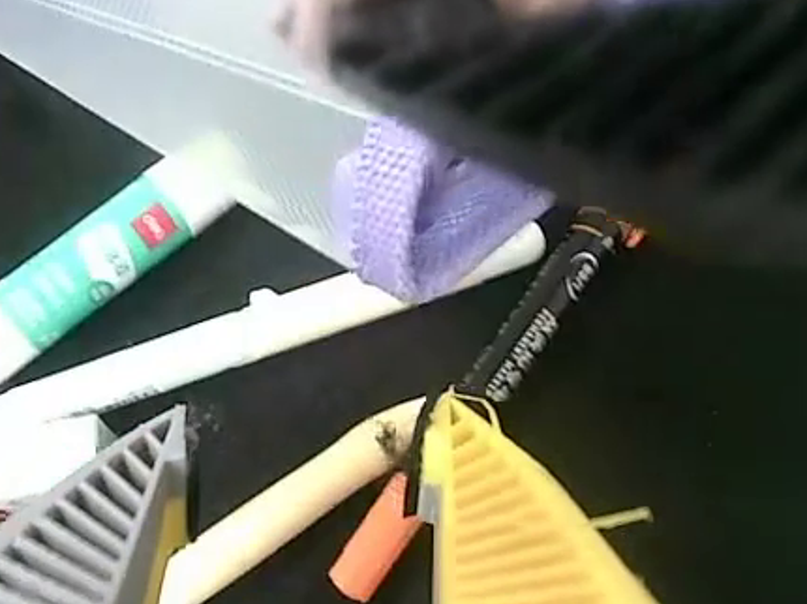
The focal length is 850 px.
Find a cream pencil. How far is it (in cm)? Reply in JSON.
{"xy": [288, 503], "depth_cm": 18.9}
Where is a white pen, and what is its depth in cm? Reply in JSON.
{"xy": [250, 338], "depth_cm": 21.4}
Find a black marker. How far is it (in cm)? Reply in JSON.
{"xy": [541, 323], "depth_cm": 20.2}
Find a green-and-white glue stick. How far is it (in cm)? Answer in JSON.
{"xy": [89, 257], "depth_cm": 23.0}
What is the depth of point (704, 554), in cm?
17.5
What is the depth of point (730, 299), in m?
0.20
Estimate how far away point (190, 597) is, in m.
0.19
